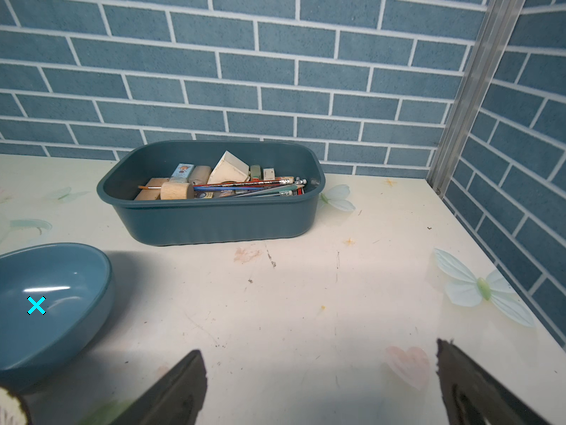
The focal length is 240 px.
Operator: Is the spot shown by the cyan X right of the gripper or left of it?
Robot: left
